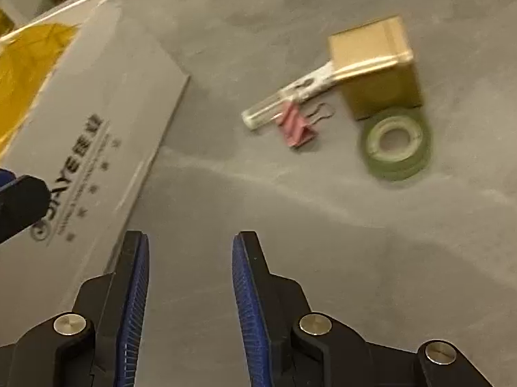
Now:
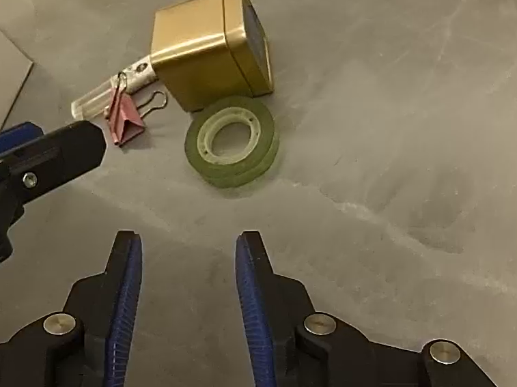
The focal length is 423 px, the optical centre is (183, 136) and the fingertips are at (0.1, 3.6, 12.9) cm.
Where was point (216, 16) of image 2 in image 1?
[384, 41]
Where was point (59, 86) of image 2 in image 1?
[221, 97]
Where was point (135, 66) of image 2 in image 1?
[302, 81]
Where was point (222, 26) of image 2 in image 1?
[391, 50]
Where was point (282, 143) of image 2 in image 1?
[435, 145]
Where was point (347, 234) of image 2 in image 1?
[488, 213]
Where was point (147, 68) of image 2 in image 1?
[314, 83]
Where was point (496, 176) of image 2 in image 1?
out of view
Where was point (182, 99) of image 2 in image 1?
[353, 110]
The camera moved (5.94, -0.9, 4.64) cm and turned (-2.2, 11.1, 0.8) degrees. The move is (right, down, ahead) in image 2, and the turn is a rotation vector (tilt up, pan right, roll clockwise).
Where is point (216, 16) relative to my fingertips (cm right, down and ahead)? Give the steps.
In image 1: (384, 41)
Lens distortion: too large to triangulate
Depth by eye: about 20.5 cm
Right of the camera: about 1.7 cm
Down from the camera: about -6.0 cm
Offset = (right, down, depth) - fingertips = (1.7, -6.0, 20.5) - (0.1, 3.6, 12.9) = (1.6, -9.6, 7.6) cm
If I closed now, would that point be between the fingertips? no
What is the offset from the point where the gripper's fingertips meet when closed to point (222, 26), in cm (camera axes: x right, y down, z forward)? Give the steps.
In image 1: (391, 50)
Lens distortion: too large to triangulate
Depth by eye: about 20.0 cm
Right of the camera = (x - centre x) * depth / focal length = (222 - 183) * 20.0 / 423 = 1.8 cm
Down from the camera = (y - centre y) * depth / focal length = (26 - 136) * 20.0 / 423 = -5.2 cm
Offset = (right, down, depth) - fingertips = (1.8, -5.2, 20.0) - (0.1, 3.6, 12.9) = (1.7, -8.8, 7.1) cm
If I closed now, would that point be between the fingertips? no
